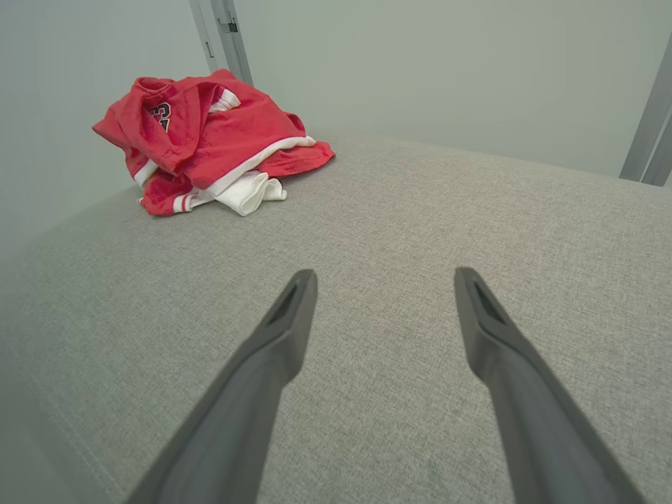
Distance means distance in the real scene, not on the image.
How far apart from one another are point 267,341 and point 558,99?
715 mm

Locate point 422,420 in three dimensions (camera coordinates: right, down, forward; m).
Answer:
(0.046, 0.089, 0.179)

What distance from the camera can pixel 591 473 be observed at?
0.164 feet

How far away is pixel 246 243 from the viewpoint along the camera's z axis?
324 mm

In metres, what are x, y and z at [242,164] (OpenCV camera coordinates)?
(-0.096, -0.092, 0.372)

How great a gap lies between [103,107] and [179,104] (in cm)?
49.1

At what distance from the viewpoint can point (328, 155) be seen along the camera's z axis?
435 millimetres

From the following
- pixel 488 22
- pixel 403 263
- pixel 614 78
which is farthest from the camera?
pixel 488 22

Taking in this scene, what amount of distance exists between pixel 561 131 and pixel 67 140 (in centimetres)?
94.8

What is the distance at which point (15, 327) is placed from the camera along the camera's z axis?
0.320 meters

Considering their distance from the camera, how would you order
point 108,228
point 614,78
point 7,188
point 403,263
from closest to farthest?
point 403,263, point 108,228, point 614,78, point 7,188

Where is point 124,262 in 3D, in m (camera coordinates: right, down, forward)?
(-0.195, 0.010, 0.339)

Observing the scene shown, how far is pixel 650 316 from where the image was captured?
195 millimetres

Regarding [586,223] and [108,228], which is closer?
[586,223]

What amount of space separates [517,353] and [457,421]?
0.410ft

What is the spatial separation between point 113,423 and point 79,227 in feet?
0.907

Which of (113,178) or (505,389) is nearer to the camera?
(505,389)

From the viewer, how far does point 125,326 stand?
0.921 ft

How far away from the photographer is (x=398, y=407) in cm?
18.7

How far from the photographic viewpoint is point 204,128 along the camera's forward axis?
1.274ft

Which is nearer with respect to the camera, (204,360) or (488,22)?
(204,360)

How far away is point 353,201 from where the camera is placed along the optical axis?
35.3 cm

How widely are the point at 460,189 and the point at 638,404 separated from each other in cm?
23.9
